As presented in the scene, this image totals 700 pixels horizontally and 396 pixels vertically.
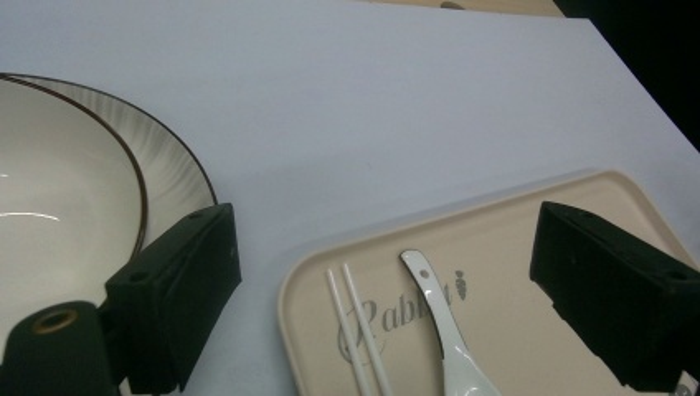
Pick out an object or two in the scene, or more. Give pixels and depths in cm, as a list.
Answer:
- ribbed saucer [169,162]: 18.8 cm
- white bowl [56,205]: 17.5 cm

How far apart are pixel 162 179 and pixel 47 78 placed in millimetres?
95

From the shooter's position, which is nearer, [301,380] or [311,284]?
[301,380]

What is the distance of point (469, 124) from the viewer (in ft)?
1.070

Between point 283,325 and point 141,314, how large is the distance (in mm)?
124

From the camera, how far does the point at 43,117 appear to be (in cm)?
14.0

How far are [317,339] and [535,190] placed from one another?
0.220 meters

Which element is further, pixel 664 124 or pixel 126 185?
pixel 664 124

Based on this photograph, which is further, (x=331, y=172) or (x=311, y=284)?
(x=331, y=172)

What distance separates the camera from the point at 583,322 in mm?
77

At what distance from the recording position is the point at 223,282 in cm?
8.8

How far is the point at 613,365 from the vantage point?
7.0 cm

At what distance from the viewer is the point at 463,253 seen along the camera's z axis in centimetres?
25.3

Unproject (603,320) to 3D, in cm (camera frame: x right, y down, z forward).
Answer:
(5.2, 2.5, 7.2)

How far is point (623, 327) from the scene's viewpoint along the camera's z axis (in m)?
0.067

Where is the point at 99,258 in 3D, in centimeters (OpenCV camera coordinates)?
(-12.0, 3.0, 17.1)

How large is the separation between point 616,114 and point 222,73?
1.509 feet

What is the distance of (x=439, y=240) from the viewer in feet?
0.822
